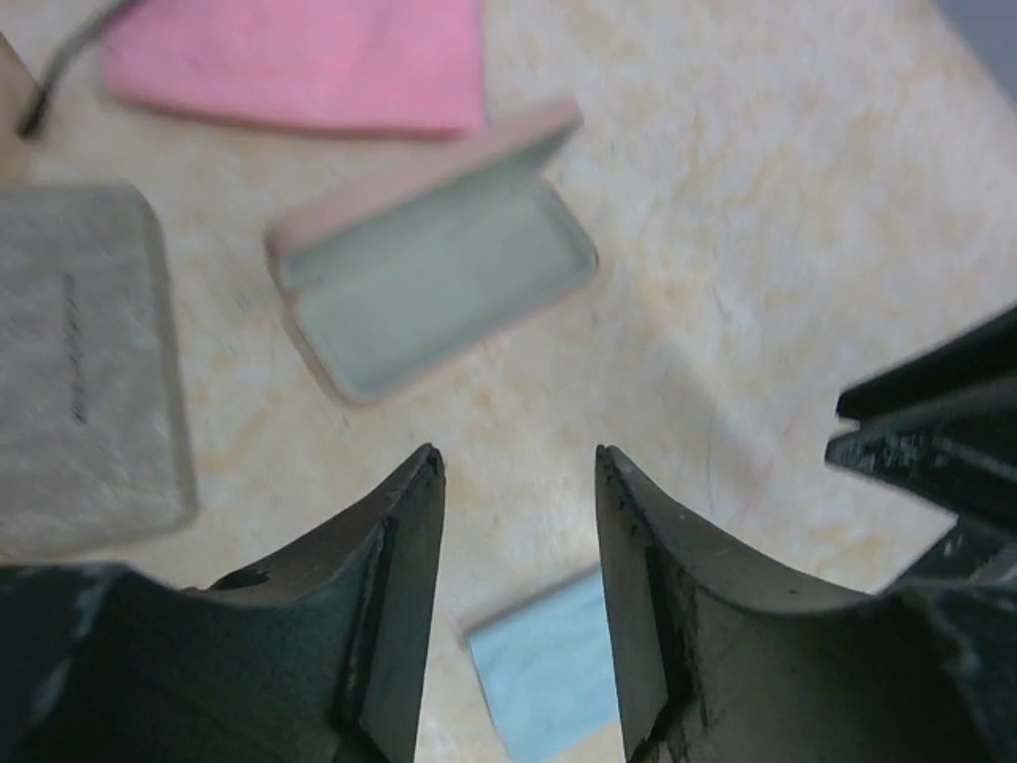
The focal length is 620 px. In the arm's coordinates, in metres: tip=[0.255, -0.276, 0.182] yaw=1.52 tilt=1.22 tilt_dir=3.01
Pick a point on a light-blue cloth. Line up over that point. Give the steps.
Light-blue cloth: at (542, 658)
Going straight down, the gripper lands at: (450, 534)
Gap right in the image ≈ 0.047 m
Gap up in the image ≈ -0.057 m
Image right, in the arm's axes = (cos(yaw), sin(yaw)) = (cos(1.52), sin(1.52)) = (0.051, 0.999)
Image up, in the arm's axes = (-sin(yaw), cos(yaw)) = (-0.999, 0.051)
Move = gap right * image right + gap up * image up = 0.047 * (0.051, 0.999) + (-0.057) * (-0.999, 0.051) = (0.059, 0.044) m
Goal = tip + move = (0.255, -0.276) + (0.059, 0.044) = (0.314, -0.232) m
Distance to move = sqrt(0.059^2 + 0.044^2) = 0.074 m
Already lined up (within 0.02 m)? 0.074 >= 0.02, so no
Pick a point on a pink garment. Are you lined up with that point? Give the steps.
Pink garment: at (305, 64)
Going straight down, the gripper lands at: (450, 534)
Gap right in the image ≈ -0.093 m
Gap up in the image ≈ 0.246 m
Image right, in the arm's axes = (cos(yaw), sin(yaw)) = (cos(1.52), sin(1.52)) = (0.051, 0.999)
Image up, in the arm's axes = (-sin(yaw), cos(yaw)) = (-0.999, 0.051)
Move = gap right * image right + gap up * image up = -0.093 * (0.051, 0.999) + 0.246 * (-0.999, 0.051) = (-0.250, -0.080) m
Goal = tip + move = (0.255, -0.276) + (-0.250, -0.080) = (0.005, -0.356) m
Distance to move = sqrt((-0.250)^2 + (-0.080)^2) = 0.262 m
Lined up (within 0.02 m)? 0.262 >= 0.02, so no
